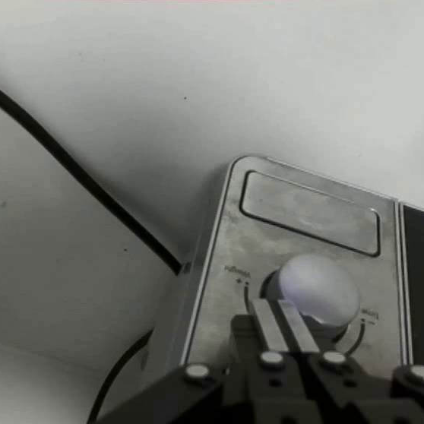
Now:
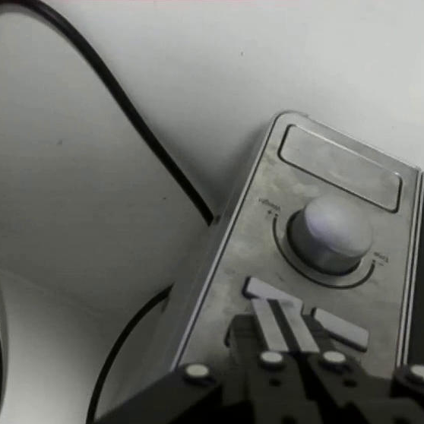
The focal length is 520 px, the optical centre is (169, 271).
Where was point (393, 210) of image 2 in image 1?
[375, 253]
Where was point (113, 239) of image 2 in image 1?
[77, 294]
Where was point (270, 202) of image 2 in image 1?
[238, 269]
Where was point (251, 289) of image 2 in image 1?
hidden
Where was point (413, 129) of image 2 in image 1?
[383, 156]
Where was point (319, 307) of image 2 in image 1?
hidden
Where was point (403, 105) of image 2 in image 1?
[369, 133]
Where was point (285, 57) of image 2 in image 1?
[233, 95]
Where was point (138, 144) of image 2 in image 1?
[88, 199]
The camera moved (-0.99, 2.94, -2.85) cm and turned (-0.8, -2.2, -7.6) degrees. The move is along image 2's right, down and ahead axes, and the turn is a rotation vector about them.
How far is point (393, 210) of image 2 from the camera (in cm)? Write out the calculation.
Match in image 1: (375, 253)
Lens distortion: small
Corrected for the turn = (375, 253) rotated by (0.8, 2.2, 7.6) degrees = (400, 275)
Disparity in y = 275 - 210 = 65 px
Pixels from centre = 275 - 271 = 4 px
Depth = (focal length × move down - pixels from centre × move ahead) / disparity = (520 × 2.94 - 4 × (-2.85)) / 65 = (1528.8 - (-11.4)) / 65 = 1540.2 / 65 = 23.7 cm
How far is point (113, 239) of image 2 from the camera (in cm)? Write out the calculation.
Match in image 1: (77, 294)
Lens distortion: small
Corrected for the turn = (77, 294) rotated by (0.8, 2.2, 7.6) degrees = (96, 276)
Disparity in y = 276 - 239 = 37 px
Pixels from centre = 276 - 271 = 5 px
Depth = (focal length × move down - pixels from centre × move ahead) / disparity = (520 × 2.94 - 5 × (-2.85)) / 37 = (1528.8 - (-14.25)) / 37 = 1543.05 / 37 = 41.7 cm
